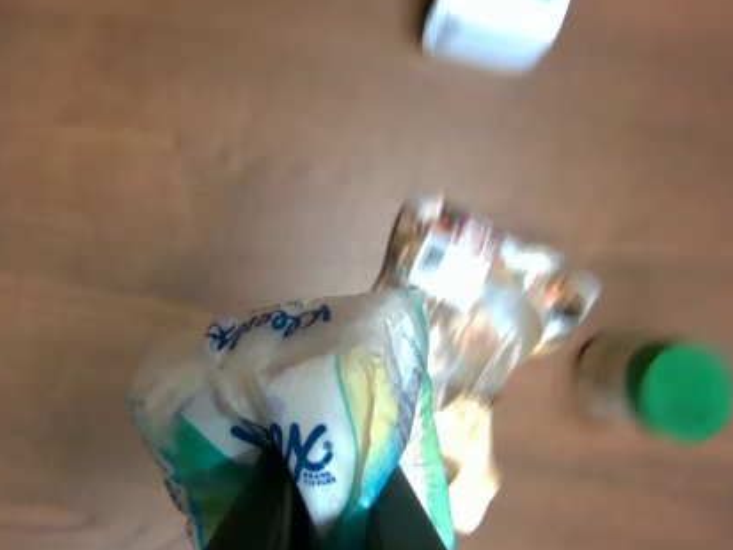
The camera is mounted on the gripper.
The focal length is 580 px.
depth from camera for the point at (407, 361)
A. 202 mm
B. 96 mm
B

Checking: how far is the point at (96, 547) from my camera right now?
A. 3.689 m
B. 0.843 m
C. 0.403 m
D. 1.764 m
C

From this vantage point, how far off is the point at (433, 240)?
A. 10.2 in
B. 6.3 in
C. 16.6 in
C

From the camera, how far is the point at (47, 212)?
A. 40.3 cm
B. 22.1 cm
A

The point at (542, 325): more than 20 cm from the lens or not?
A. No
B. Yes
B

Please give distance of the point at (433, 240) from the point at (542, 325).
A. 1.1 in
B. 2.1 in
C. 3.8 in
C

